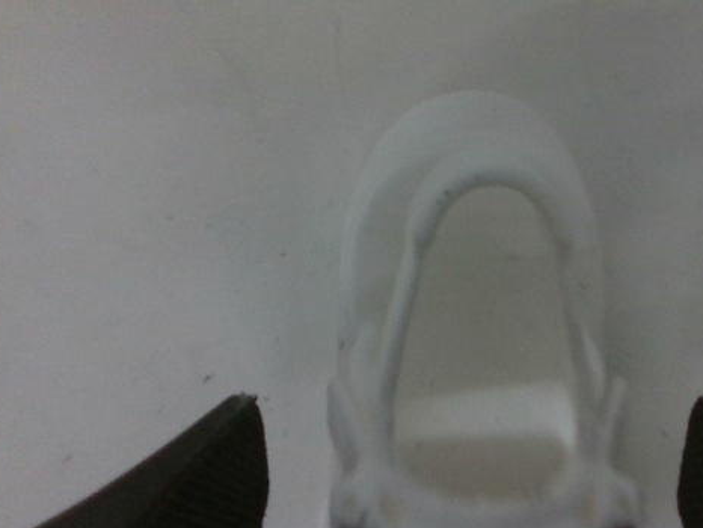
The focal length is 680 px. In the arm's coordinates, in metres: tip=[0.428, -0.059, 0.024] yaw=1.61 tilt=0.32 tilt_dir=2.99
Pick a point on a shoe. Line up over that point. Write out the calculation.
Shoe: at (472, 316)
Going straight down, the gripper lands at: (454, 422)
Gap right in the image: about 0.004 m
Gap up in the image: about 0.023 m
Image right, in the arm's axes = (cos(yaw), sin(yaw)) = (cos(1.61), sin(1.61)) = (-0.039, 0.999)
Image up, in the arm's axes = (-sin(yaw), cos(yaw)) = (-0.999, -0.039)
Move = gap right * image right + gap up * image up = 0.004 * (-0.039, 0.999) + 0.023 * (-0.999, -0.039) = (-0.023, 0.003) m
New position = tip + move = (0.428, -0.059) + (-0.023, 0.003) = (0.405, -0.056) m
Length of the move = sqrt((-0.023)^2 + 0.003^2) = 0.023 m
Lined up already (within 0.02 m)? 0.023 >= 0.02, so no
